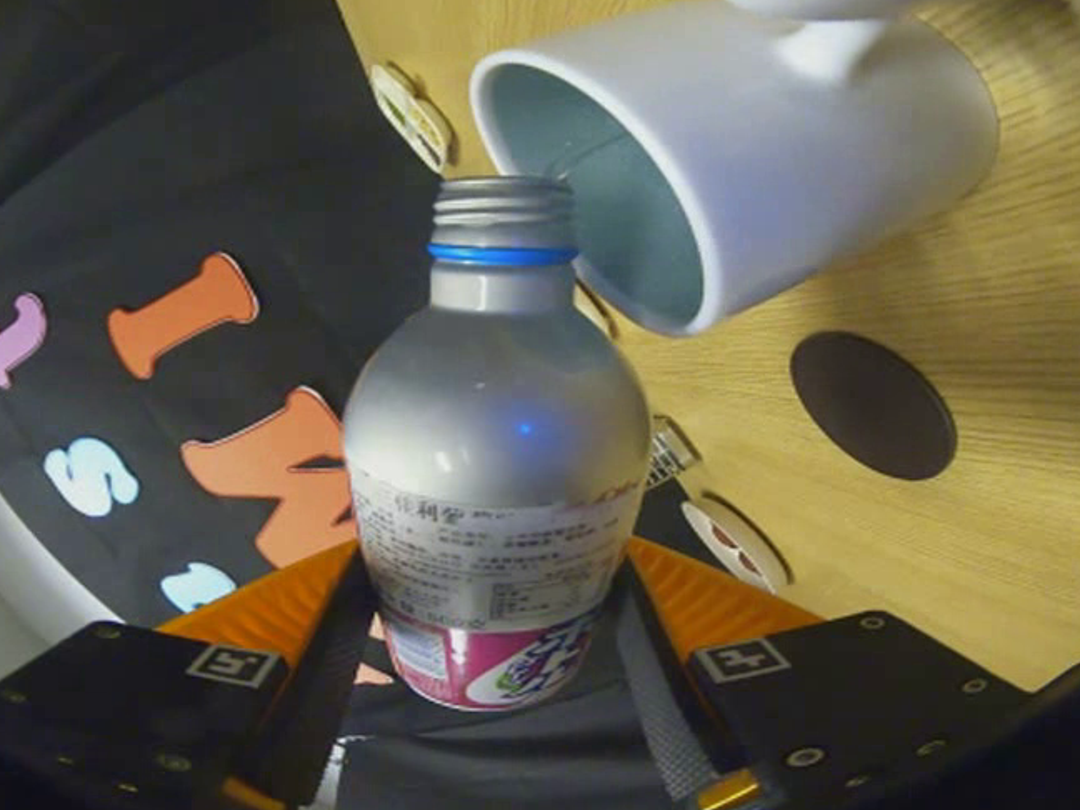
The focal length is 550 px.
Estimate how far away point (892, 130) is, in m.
0.084
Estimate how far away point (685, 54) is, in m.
0.085
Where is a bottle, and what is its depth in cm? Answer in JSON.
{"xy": [499, 417], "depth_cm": 9.3}
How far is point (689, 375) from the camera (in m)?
0.416
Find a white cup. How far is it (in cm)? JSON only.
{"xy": [759, 120], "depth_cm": 8.3}
